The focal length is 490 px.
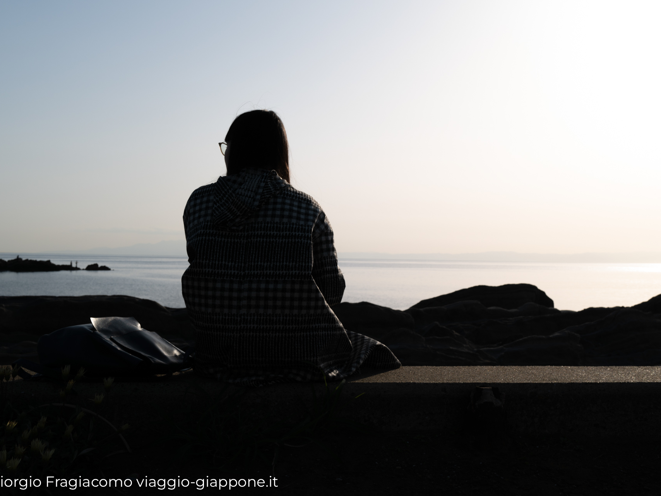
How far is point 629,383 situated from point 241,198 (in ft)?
7.18

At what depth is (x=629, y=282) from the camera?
43397 millimetres

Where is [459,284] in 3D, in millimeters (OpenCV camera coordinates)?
(9004, 2509, 33653)

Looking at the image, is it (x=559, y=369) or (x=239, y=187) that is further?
(x=559, y=369)

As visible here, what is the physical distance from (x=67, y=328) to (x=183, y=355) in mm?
577

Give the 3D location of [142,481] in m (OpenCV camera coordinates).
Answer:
(-0.74, 0.93, 1.95)

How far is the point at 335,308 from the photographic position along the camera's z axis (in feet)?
25.6

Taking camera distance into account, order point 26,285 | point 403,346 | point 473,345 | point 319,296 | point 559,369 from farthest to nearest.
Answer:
point 26,285
point 473,345
point 403,346
point 559,369
point 319,296

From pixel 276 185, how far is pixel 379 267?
69922mm

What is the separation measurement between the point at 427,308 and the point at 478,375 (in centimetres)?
729

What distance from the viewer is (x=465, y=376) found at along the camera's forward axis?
264 centimetres

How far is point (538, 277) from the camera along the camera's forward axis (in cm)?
4991

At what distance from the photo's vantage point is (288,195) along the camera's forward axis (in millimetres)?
2427

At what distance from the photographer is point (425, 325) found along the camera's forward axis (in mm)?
8579

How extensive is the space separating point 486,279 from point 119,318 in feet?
133

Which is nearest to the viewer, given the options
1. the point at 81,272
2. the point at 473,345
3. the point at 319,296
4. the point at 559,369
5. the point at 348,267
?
the point at 319,296

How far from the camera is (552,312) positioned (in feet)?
32.2

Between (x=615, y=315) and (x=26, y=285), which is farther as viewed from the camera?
(x=26, y=285)

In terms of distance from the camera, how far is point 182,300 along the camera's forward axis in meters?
18.7

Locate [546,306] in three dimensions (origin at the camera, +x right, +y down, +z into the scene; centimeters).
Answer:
(527, 144, 1172)

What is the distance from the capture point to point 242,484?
6.39 ft

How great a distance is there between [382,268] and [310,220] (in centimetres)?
6620

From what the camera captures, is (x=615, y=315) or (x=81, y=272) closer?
(x=615, y=315)
